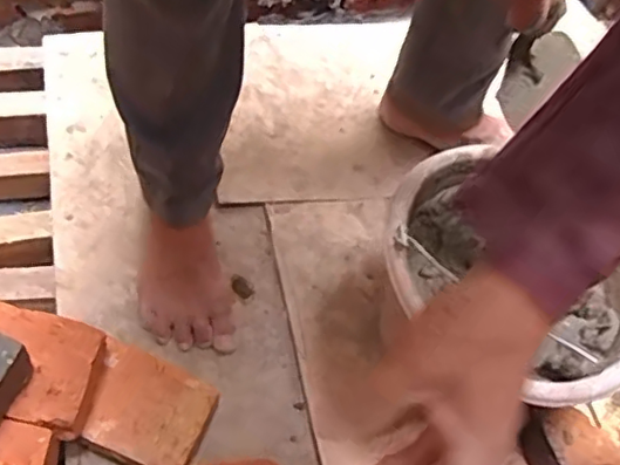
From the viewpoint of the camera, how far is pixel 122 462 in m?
0.596

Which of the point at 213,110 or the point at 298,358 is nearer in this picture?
the point at 213,110

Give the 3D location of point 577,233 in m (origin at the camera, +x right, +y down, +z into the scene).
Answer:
(0.115, 0.003, 0.322)

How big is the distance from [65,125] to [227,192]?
22.4cm

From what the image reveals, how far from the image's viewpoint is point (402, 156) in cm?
88.9

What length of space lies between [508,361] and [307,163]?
0.567 meters

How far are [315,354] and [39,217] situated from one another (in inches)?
14.05

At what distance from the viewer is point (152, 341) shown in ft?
2.272

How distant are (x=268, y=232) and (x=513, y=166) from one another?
456 millimetres

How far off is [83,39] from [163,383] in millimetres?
537

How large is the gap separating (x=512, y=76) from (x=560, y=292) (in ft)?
0.884

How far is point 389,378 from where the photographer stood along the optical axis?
0.330 meters

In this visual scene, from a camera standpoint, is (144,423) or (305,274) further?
(305,274)

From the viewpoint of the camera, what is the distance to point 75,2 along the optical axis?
0.951 meters

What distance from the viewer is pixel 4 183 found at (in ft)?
2.624

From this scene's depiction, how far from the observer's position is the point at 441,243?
0.683 m

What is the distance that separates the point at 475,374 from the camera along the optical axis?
32.5 cm

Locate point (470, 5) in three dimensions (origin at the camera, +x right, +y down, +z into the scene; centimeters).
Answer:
(14.8, -21.4, 71.5)

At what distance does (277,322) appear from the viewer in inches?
28.95

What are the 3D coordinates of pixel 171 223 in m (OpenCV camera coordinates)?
(-0.147, -0.008, 0.703)
